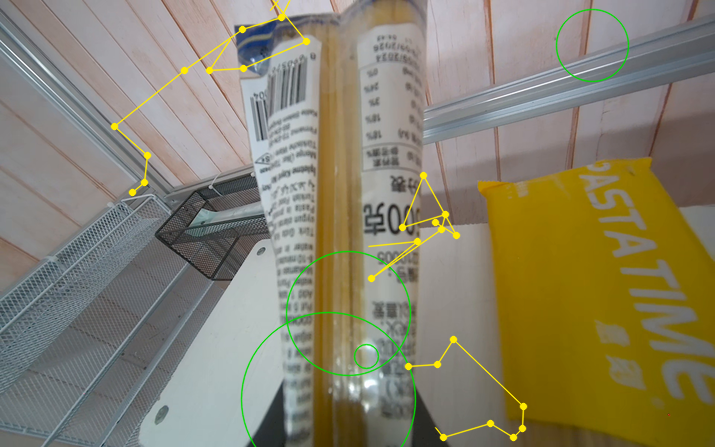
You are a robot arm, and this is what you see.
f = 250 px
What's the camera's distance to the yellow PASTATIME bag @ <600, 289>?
111 mm.

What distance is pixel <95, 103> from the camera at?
460 mm.

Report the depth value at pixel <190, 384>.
213 mm.

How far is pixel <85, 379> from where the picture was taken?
440 mm.

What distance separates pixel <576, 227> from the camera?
134 mm.

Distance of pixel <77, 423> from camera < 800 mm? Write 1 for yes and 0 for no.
1

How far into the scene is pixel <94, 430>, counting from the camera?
434 mm.

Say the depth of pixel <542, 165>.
315 mm.

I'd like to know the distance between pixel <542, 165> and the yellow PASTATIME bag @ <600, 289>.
264 mm.

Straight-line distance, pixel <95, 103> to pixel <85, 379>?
468 mm.

